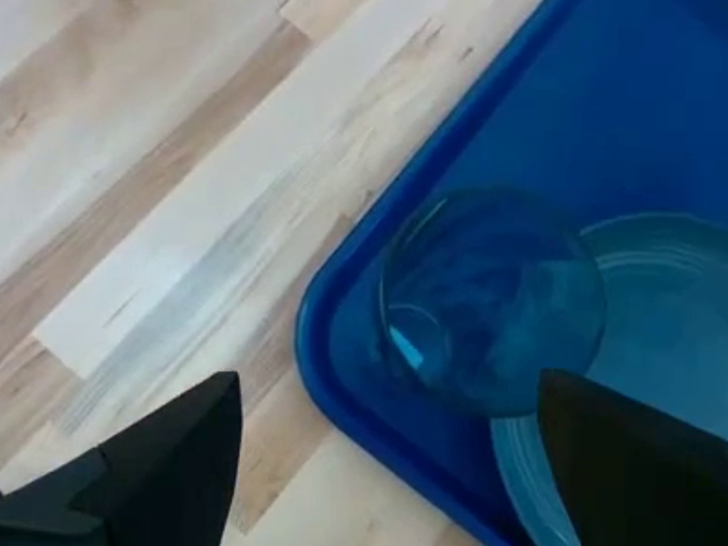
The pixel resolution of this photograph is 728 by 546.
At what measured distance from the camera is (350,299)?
38.2 cm

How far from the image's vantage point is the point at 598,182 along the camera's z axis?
1.442ft

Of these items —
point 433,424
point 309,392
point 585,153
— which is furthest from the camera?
point 585,153

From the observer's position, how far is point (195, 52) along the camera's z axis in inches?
16.12

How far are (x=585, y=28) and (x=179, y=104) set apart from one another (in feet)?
1.017

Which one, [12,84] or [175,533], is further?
[12,84]

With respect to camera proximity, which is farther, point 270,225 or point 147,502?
point 270,225

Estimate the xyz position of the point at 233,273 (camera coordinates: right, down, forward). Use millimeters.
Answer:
(-83, 1, 377)

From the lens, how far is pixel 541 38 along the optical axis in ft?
1.478

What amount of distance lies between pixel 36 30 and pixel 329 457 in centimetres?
33.9

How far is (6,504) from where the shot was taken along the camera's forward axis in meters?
0.059

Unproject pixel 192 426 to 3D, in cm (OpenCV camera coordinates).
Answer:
(-2.3, 2.1, 7.9)

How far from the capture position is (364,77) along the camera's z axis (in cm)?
42.8

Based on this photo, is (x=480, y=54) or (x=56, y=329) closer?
(x=56, y=329)

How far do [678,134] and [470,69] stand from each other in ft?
0.540

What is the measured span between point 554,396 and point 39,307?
33.7 centimetres

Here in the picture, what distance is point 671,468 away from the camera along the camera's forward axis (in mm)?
71

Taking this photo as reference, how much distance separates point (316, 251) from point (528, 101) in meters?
0.194

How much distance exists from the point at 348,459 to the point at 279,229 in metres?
0.151

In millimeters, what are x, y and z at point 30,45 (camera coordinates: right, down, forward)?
(-221, -151, 389)

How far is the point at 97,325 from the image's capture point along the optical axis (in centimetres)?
35.5

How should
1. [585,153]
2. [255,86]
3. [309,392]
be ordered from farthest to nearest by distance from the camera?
[585,153] → [255,86] → [309,392]

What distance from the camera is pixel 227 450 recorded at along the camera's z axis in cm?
9.3
